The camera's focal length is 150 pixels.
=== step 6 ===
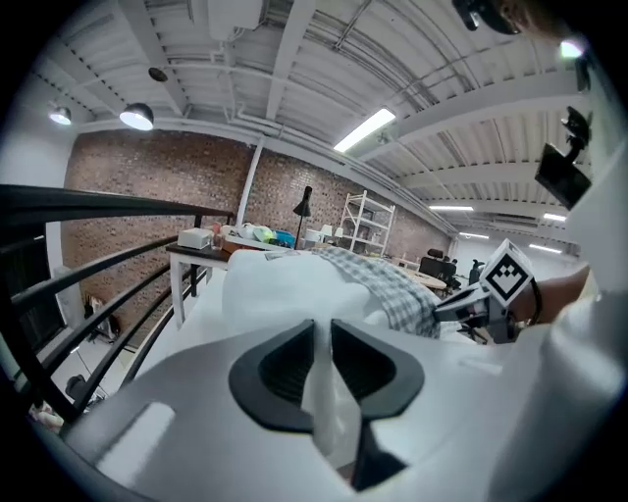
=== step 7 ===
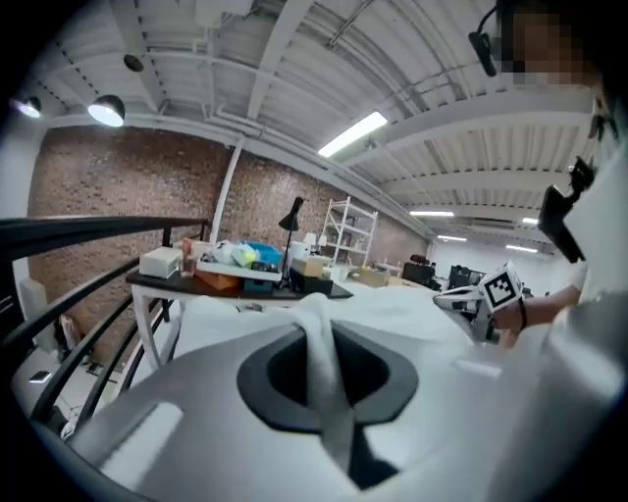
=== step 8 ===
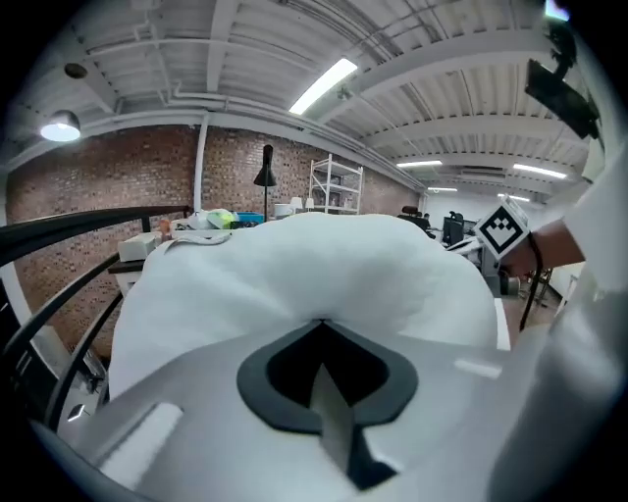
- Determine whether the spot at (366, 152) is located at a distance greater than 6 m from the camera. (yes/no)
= no
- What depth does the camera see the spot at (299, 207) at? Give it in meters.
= 2.3
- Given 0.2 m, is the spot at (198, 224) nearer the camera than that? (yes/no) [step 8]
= no
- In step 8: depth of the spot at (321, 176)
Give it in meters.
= 3.2
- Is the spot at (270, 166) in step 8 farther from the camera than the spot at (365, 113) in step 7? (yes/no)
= no
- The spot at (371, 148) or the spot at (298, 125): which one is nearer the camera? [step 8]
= spot at (298, 125)
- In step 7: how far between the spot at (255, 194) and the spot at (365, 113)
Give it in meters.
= 2.3
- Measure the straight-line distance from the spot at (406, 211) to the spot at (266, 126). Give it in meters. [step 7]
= 4.2
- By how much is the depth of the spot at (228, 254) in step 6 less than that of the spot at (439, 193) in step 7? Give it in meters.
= 2.4
